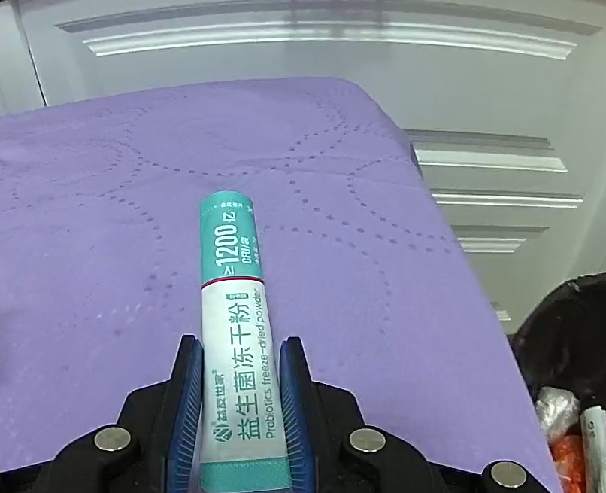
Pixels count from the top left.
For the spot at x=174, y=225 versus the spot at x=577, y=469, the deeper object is the spot at x=577, y=469.
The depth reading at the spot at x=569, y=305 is 0.310 m.
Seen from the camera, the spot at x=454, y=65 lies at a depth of 0.498 m.
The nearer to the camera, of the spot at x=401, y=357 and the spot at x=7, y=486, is the spot at x=7, y=486.
